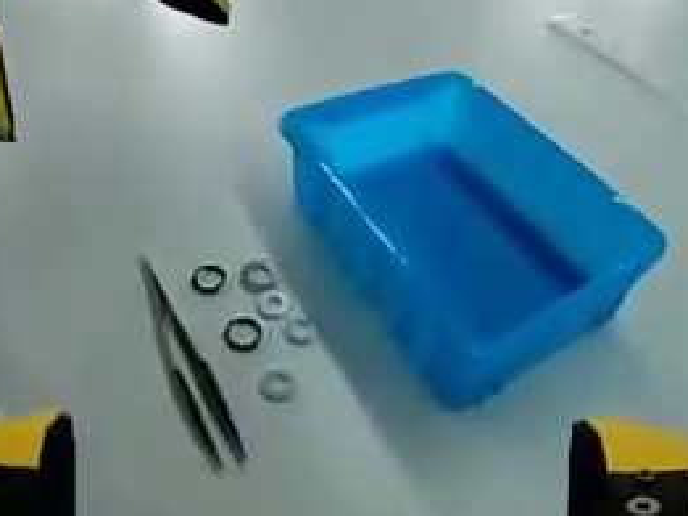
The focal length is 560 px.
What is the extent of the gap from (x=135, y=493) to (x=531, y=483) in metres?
0.15

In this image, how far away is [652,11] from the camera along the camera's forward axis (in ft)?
1.87

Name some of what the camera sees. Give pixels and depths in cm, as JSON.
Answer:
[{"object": "washers", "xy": [267, 304], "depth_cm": 25.9}]

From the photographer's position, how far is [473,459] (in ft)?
0.69

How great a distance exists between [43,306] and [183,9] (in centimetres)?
16.2

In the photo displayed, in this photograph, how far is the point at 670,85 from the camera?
436 mm

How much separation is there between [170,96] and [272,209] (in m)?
0.14

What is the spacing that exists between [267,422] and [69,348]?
9.8 cm

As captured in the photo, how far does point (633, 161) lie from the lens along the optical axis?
35.1 centimetres

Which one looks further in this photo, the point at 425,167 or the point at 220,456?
the point at 425,167

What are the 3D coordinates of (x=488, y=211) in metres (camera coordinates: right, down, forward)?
(0.081, -0.025, 0.306)

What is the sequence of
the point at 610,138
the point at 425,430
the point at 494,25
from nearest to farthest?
the point at 425,430
the point at 610,138
the point at 494,25

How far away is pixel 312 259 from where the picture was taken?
28.0cm

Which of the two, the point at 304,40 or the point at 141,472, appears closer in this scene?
the point at 141,472

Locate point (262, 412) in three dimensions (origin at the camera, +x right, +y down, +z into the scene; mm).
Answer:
(-33, 64, 222)

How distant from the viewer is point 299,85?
0.39 metres

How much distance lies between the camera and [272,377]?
0.765 feet

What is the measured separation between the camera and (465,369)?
0.20m
